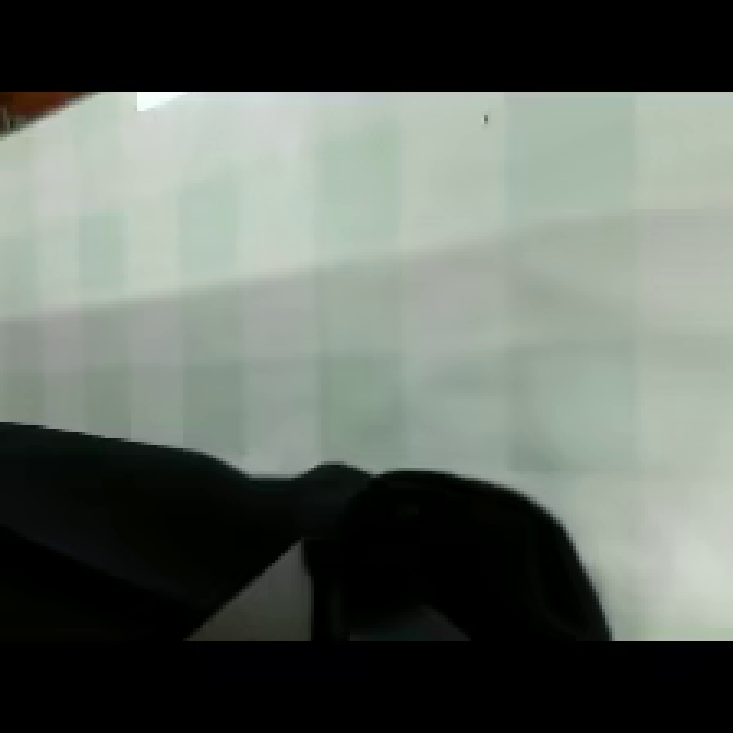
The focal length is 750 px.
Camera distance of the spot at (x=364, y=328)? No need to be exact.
268 mm.
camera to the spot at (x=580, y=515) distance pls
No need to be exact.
218 mm.
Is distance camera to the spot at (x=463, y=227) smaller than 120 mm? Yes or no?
No.
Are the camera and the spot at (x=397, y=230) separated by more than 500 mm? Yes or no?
No.
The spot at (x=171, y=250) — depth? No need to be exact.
336 mm.
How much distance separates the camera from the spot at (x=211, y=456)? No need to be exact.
322 mm.
